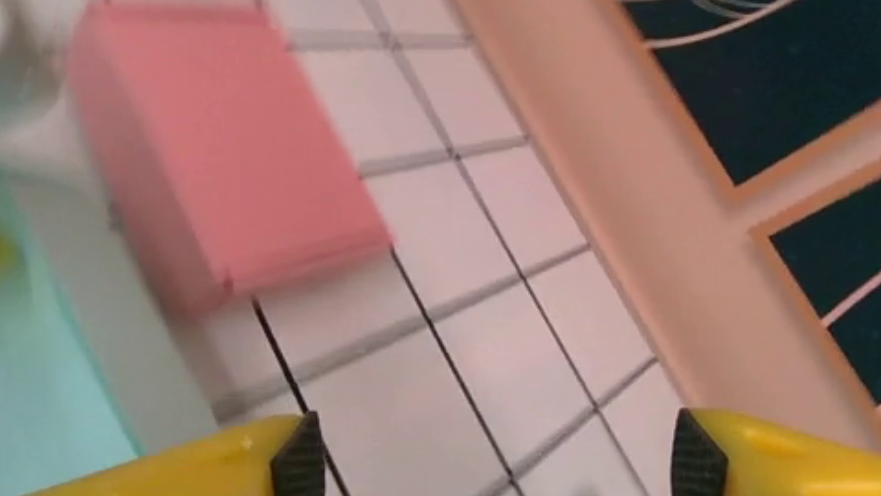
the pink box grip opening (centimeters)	11
